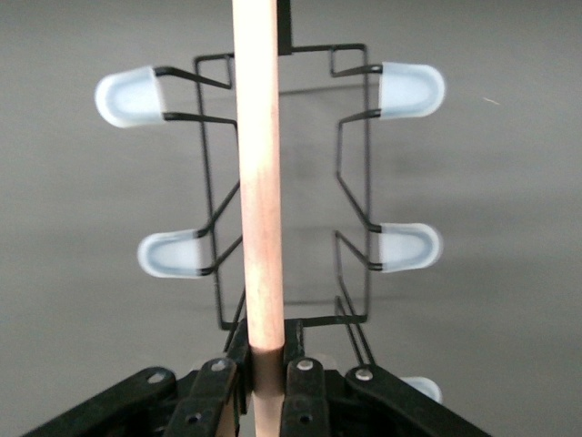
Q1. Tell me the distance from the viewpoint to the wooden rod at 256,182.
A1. about 11.7 cm

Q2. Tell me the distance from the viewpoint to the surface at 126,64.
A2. about 37.3 cm

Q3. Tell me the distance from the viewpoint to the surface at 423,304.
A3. about 41.0 cm

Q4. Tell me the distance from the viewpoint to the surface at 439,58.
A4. about 35.1 cm

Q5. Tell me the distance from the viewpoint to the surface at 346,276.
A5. about 40.9 cm

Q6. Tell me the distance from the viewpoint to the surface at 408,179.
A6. about 38.0 cm

